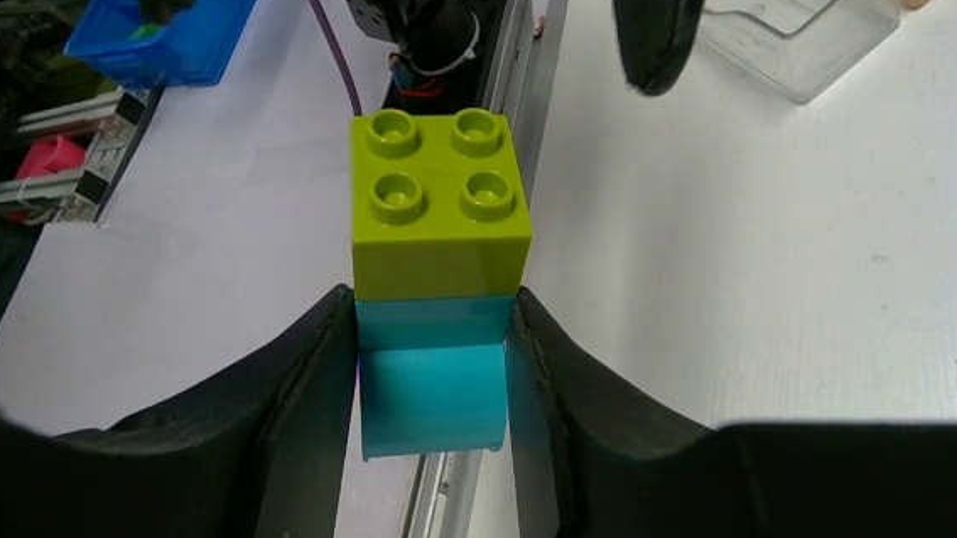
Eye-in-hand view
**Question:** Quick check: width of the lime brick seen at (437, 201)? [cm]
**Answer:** 3.1 cm

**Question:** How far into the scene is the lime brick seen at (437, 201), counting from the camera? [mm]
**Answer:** 118 mm

